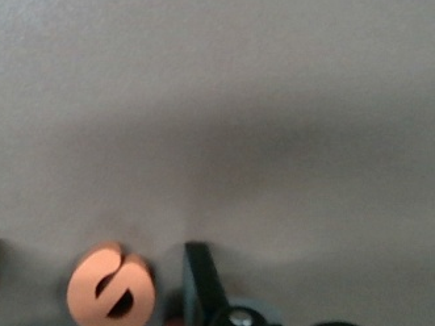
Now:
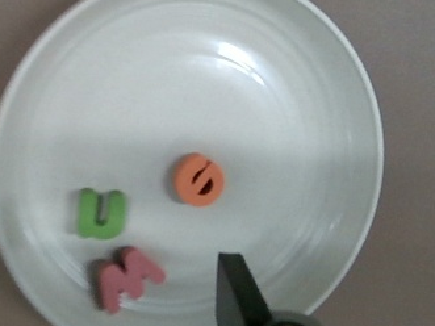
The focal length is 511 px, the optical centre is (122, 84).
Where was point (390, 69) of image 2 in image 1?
out of view
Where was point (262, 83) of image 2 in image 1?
out of view
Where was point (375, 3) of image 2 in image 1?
out of view
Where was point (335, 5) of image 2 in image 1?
out of view
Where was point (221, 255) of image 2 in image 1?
on the gripper
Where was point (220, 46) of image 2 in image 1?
out of view
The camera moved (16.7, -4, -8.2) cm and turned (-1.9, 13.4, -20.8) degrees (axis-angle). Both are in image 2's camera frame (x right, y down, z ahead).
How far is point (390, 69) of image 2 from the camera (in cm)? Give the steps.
Same point in image 1: out of view, so can't triangulate
Depth by eye: about 28.1 cm
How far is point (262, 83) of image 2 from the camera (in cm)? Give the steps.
Same point in image 1: out of view, so can't triangulate
Depth by eye: about 26.3 cm
